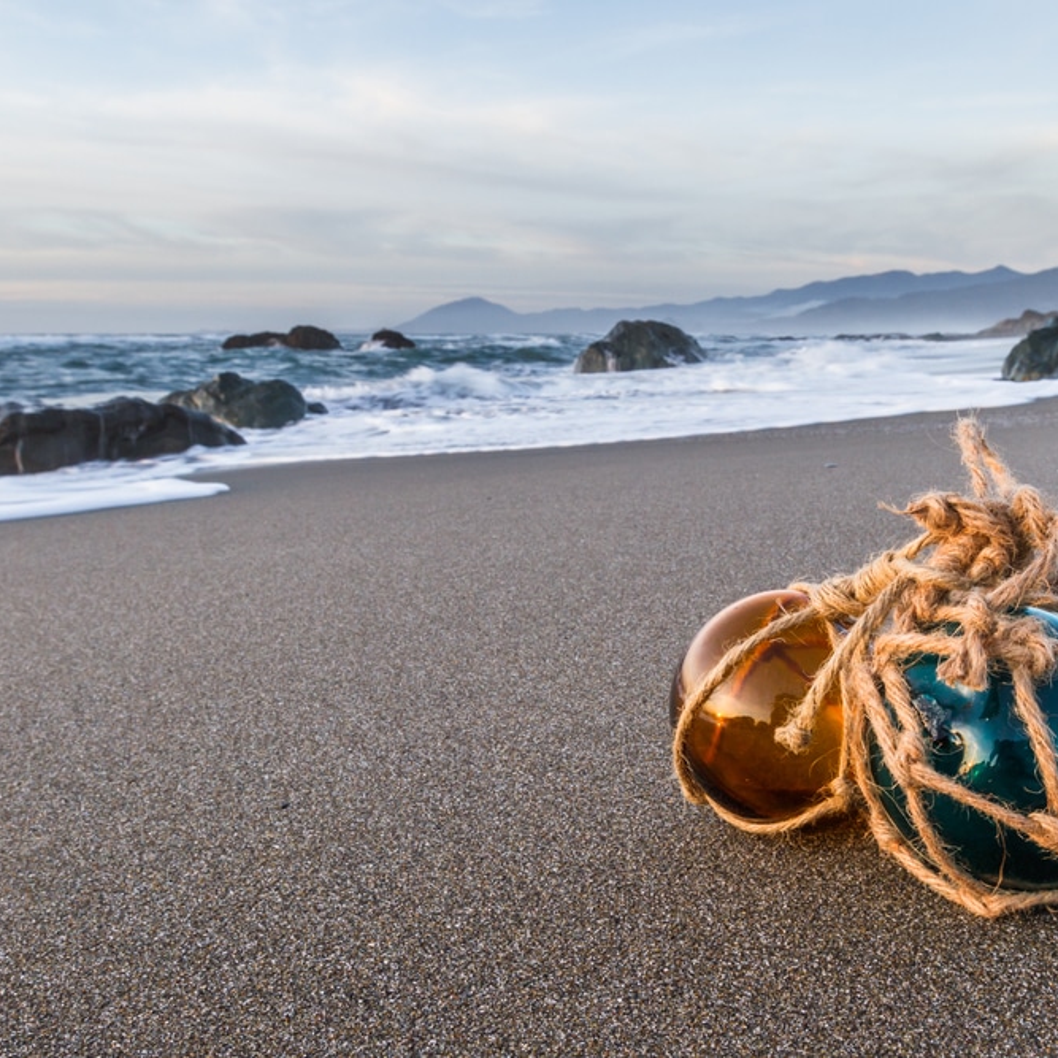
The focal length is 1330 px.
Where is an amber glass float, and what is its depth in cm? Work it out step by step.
Pixel: (759, 713)
Endpoints: (752, 595), (765, 822)
Apparent span = √((765 − 752)² + (822 − 595)²) = 227 px
Real span ≈ 7.6 cm
Depth = focal length × real span ÷ apparent span = 1330 × 7.6 ÷ 227 = 44.5 cm
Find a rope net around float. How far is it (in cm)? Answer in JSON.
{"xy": [973, 644], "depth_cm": 39.0}
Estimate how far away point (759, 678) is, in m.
0.436
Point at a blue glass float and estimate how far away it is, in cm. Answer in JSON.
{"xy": [1008, 763], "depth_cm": 38.7}
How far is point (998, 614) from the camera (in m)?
0.400
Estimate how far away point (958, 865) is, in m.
0.408
